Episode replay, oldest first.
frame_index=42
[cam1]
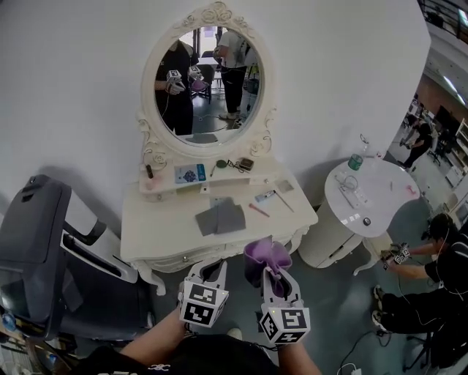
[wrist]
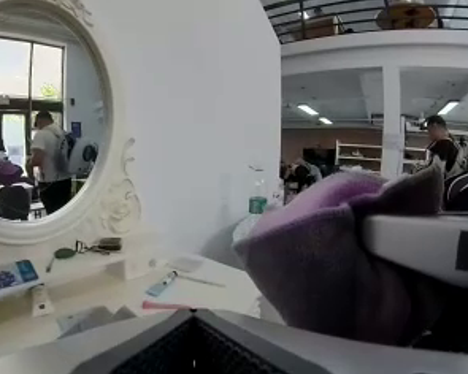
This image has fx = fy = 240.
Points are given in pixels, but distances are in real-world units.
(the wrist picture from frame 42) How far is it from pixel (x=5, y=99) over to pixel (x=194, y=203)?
0.778 meters
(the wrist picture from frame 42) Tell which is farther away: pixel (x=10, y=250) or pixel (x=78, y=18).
pixel (x=78, y=18)
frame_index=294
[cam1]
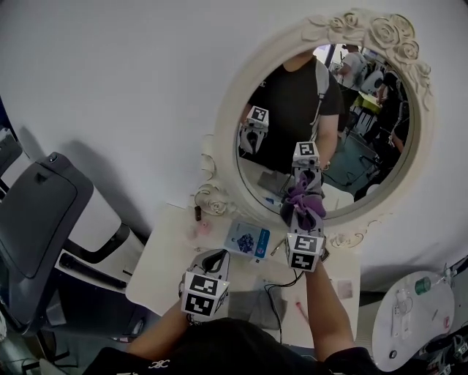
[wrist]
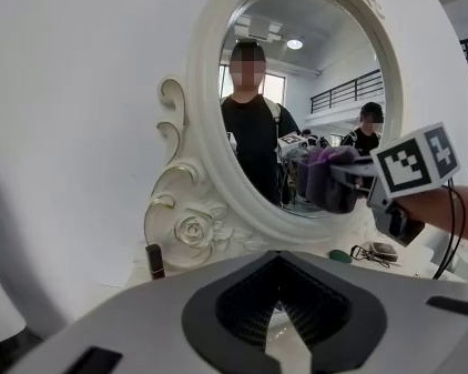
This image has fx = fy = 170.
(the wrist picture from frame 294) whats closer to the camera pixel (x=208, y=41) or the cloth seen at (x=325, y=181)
pixel (x=208, y=41)
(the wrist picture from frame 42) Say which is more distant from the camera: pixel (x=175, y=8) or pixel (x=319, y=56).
pixel (x=319, y=56)
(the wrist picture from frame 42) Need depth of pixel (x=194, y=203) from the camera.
1.019 meters
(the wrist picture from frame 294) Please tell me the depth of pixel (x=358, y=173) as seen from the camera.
0.192 meters
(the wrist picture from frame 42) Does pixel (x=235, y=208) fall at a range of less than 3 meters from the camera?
yep
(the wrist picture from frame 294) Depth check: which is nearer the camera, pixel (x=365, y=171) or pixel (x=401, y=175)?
pixel (x=401, y=175)
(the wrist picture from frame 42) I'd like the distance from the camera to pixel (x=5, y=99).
0.407 meters
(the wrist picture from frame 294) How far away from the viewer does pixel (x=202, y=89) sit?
0.224 meters
